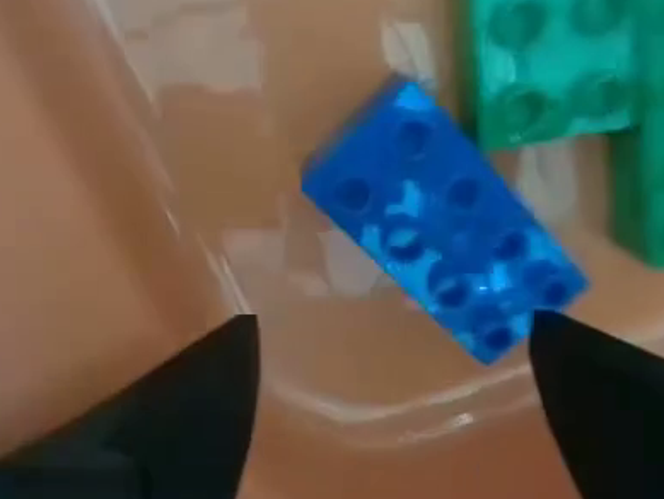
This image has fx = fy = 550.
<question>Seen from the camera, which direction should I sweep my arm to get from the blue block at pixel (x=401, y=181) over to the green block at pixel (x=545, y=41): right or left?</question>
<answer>right</answer>
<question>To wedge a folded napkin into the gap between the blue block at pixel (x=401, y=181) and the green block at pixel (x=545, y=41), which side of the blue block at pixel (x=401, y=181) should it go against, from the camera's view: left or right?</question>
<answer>right</answer>
